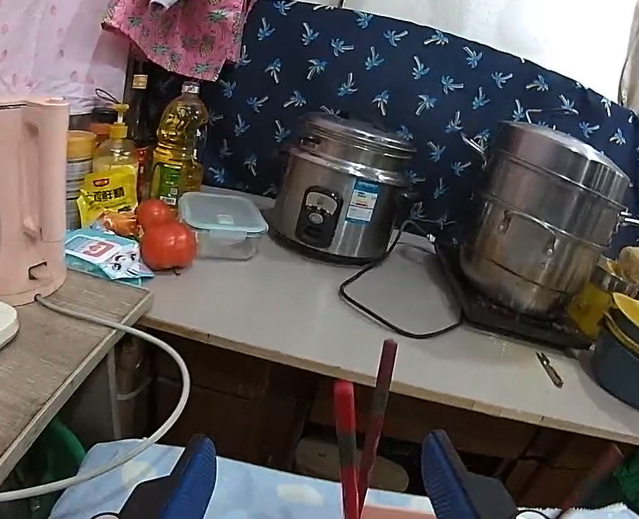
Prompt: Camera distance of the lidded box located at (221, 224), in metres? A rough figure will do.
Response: 0.70 m.

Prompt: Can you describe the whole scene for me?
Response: A pale kitchen counter runs in front of a dark blue cloth printed with palm trees, and it holds a rice cooker, a tall metal steamer, a clear container, tomatoes and bottles. A pink kettle-like appliance stands on a wood-look surface at the left. Blue and red parts of the gripper show at the bottom, above a light blue patterned cloth.

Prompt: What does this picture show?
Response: It shows a kitchen counter with cooking appliances, bottles, food packets and tomatoes, seen from a camera by a gripper.

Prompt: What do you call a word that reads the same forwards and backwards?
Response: A palindrome

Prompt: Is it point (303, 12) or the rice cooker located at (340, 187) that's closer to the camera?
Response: The rice cooker located at (340, 187).

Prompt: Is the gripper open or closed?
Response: The gripper looks open.

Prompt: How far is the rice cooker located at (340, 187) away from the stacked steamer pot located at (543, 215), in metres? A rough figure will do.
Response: 0.35 m.

